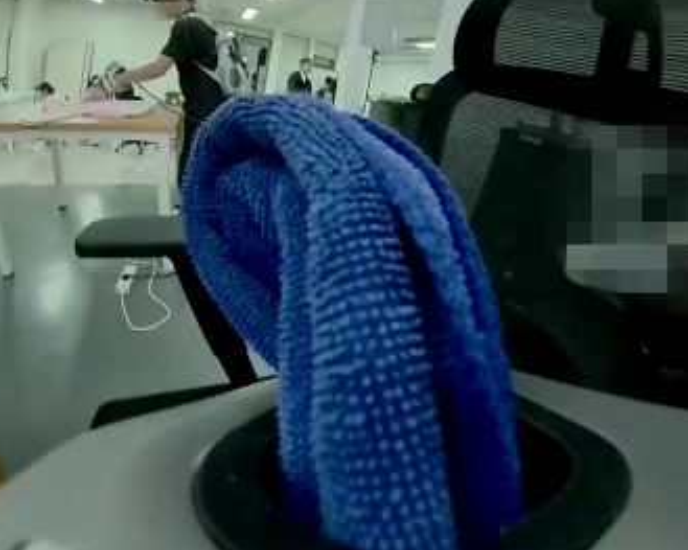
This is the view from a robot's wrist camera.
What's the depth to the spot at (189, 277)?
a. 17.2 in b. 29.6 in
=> a
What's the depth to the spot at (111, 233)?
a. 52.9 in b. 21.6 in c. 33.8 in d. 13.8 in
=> d
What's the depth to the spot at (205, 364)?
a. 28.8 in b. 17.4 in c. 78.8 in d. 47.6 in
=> d
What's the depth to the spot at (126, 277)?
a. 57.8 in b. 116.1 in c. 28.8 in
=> a
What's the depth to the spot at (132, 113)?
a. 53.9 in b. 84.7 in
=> a
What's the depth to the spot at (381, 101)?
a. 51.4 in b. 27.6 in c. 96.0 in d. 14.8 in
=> c
